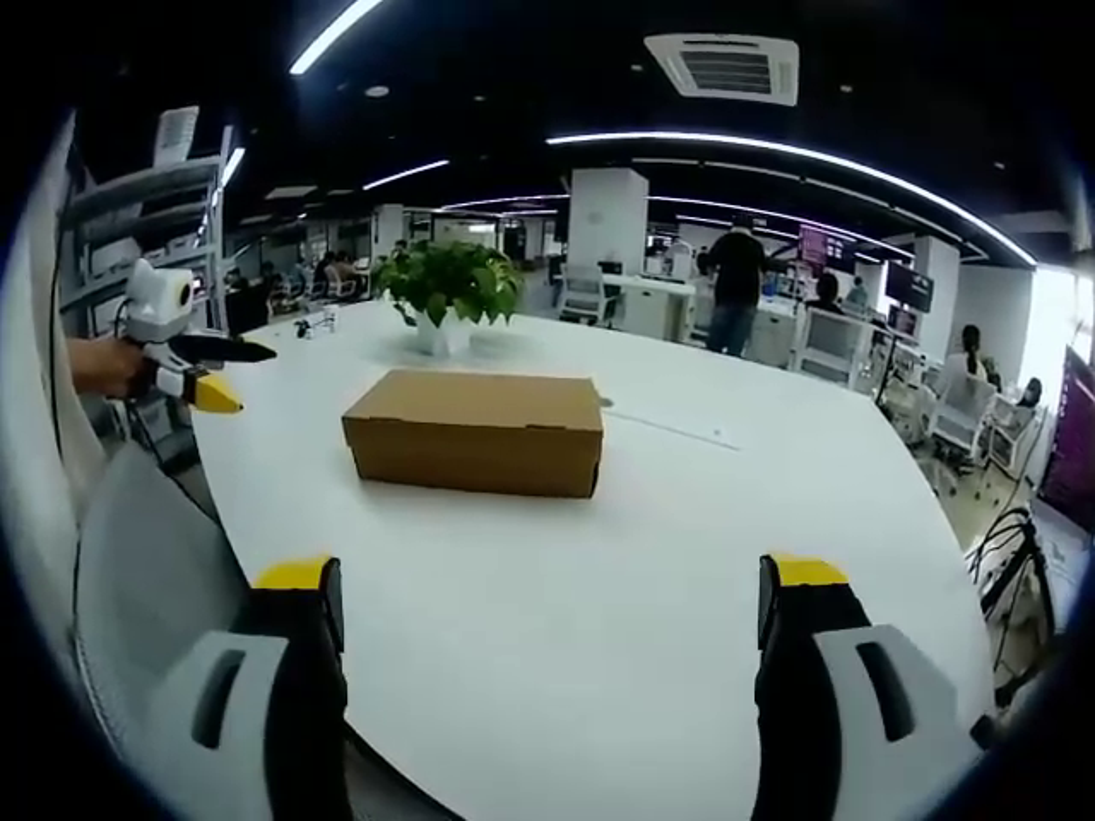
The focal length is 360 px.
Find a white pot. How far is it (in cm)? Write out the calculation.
Position in the image: (447, 341)
Edge pixels: (417, 335), (472, 331)
Span in pixels = √((472 − 417)² + (335 − 331)²) = 55 px
Physical span ≈ 14.3 cm
Distance = focal length × physical span ÷ span in pixels = 360 × 14.3 ÷ 55 = 93.6 cm
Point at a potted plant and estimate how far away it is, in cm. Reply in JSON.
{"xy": [450, 286], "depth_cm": 77.5}
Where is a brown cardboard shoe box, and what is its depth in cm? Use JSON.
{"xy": [432, 428], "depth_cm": 37.1}
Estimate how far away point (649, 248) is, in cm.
568.8
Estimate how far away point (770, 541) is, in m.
0.326
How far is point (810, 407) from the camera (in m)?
0.676
